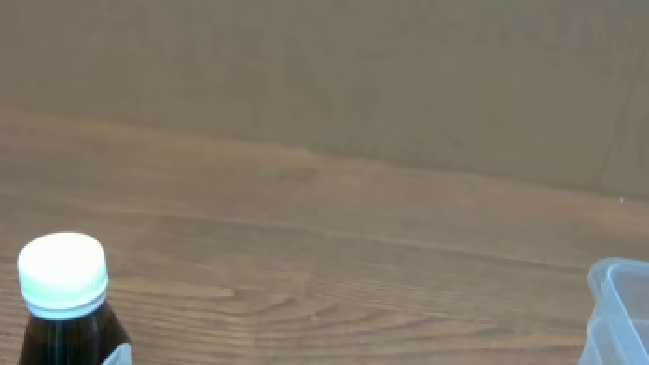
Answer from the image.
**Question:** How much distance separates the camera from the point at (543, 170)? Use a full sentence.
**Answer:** The camera is separated from the point at (543, 170) by 606 millimeters.

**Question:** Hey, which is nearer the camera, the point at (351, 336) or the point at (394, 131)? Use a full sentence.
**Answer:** Comparing how far the point at (351, 336) and the point at (394, 131) are from the camera, the nearer is the point at (351, 336).

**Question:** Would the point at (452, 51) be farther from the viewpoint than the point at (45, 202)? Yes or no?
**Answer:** Yes

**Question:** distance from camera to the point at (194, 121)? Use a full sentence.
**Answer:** The point at (194, 121) sits 626 millimeters from the camera.

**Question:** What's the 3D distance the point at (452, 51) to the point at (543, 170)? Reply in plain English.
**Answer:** Straight-line distance, the point at (452, 51) to the point at (543, 170): 155 millimeters.

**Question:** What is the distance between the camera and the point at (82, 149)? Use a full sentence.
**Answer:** The point at (82, 149) appears at a camera distance of 567 millimeters.

